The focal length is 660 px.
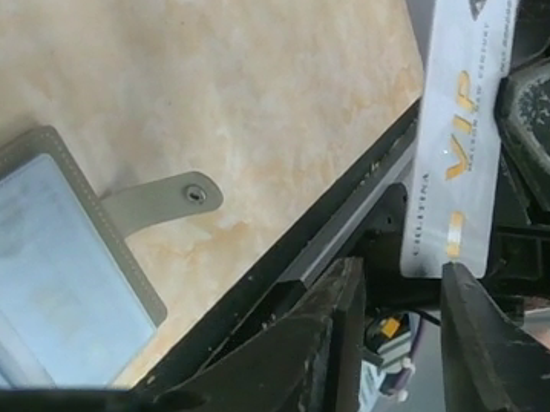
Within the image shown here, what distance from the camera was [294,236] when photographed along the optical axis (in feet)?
1.47

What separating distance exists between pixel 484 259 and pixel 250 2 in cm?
30.2

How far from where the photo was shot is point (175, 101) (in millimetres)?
362

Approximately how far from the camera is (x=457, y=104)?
0.15m

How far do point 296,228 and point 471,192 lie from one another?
0.935ft

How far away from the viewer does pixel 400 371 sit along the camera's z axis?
0.54 m

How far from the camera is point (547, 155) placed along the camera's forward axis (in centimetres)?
18.8

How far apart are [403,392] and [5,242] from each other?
367 millimetres

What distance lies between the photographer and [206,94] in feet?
1.25

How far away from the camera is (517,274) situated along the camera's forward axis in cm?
38.2

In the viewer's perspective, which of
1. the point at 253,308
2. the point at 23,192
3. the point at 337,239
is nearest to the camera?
the point at 23,192

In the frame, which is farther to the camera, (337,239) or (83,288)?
(337,239)

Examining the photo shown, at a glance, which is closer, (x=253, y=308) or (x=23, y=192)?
(x=23, y=192)

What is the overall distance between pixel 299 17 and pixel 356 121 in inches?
3.86

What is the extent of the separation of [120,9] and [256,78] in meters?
0.11

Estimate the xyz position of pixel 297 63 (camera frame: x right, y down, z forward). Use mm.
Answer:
(18, -100, 467)

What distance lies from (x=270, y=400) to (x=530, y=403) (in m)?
0.03

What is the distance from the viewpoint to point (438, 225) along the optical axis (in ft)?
0.49

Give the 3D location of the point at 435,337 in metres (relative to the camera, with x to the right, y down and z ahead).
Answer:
(0.154, 0.126, 0.618)

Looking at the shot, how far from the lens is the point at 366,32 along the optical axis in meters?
0.57

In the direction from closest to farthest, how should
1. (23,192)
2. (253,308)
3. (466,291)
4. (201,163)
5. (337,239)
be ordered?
(466,291) → (23,192) → (201,163) → (253,308) → (337,239)

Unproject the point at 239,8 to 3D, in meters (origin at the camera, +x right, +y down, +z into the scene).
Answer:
(-0.020, -0.122, 0.416)

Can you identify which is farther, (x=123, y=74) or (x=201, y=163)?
(x=201, y=163)
